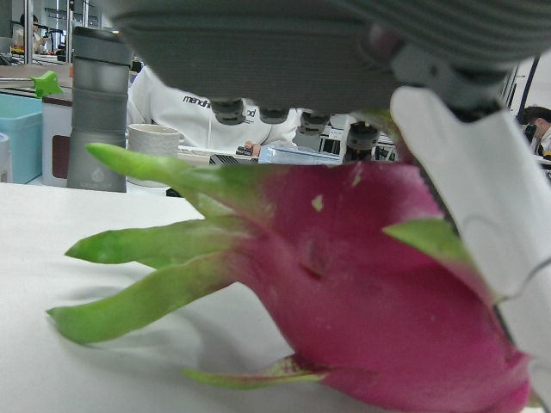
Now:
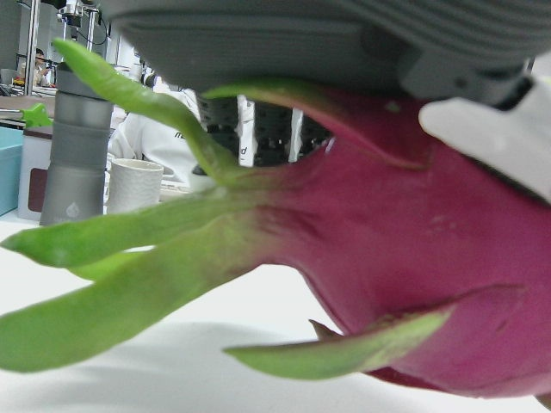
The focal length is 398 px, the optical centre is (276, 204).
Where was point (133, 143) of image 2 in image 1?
[141, 108]
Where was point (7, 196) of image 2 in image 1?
[30, 164]
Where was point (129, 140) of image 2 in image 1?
[137, 105]
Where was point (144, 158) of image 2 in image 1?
[154, 123]
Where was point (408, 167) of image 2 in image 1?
moved
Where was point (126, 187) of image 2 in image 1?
[144, 151]
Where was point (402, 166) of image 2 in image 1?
moved
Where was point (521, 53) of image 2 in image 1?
on the gripper
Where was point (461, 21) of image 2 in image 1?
on the gripper
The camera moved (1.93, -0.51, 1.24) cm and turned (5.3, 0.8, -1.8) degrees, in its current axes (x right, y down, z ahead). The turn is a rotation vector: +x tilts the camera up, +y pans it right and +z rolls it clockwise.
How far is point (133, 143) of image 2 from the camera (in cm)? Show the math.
In image 1: (141, 108)
Lens distortion: small
Without the rotation = (141, 108) rotated by (-5.3, -0.8, 1.8) degrees = (140, 142)
Shift in x = 140 - 133 = 7 px, too small to triangulate
Depth by eye: about 132.3 cm
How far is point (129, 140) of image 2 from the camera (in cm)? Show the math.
In image 1: (137, 105)
Lens distortion: small
Without the rotation = (137, 105) rotated by (-5.3, -0.8, 1.8) degrees = (136, 139)
Shift in x = 136 - 129 = 7 px, too small to triangulate
Depth by eye: about 132.3 cm
